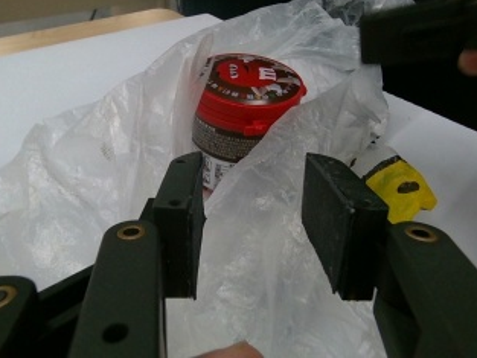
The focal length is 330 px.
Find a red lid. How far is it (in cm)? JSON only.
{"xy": [247, 87], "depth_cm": 17.5}
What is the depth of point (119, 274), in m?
0.060
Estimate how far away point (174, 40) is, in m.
0.402
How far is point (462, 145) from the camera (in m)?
0.272
